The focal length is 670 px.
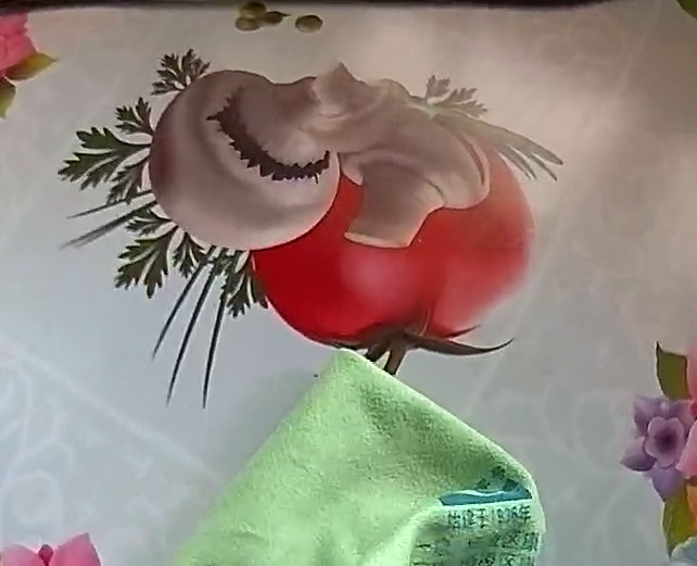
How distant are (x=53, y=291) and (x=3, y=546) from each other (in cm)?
6.4

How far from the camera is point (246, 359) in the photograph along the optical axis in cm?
14.8

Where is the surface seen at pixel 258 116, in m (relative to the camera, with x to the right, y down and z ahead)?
(-0.023, -0.044, 0.171)

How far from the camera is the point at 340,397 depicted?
0.427 feet

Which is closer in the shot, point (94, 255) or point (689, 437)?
point (689, 437)

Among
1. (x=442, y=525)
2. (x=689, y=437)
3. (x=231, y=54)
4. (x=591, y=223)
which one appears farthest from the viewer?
(x=231, y=54)

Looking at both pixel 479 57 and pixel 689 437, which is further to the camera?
pixel 479 57

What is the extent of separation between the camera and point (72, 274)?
159 mm

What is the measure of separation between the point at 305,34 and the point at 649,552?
15.9 cm

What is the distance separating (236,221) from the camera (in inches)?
6.31

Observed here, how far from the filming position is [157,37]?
18.5 centimetres

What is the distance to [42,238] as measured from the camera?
16.4cm

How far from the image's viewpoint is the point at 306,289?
15.3 cm

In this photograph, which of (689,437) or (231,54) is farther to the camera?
(231,54)

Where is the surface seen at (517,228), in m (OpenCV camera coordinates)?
(0.039, -0.014, 0.155)

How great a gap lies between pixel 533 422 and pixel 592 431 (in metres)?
0.014

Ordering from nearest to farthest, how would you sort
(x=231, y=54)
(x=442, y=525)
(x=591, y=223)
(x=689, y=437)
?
(x=442, y=525), (x=689, y=437), (x=591, y=223), (x=231, y=54)

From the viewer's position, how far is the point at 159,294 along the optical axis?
15.5cm

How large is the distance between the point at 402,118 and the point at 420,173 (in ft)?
0.056

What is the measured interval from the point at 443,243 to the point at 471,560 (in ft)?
0.238

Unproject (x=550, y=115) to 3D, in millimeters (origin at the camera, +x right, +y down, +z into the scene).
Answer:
(52, -46, 167)

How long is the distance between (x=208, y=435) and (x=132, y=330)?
1.26 inches

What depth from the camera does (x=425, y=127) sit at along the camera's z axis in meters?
0.167
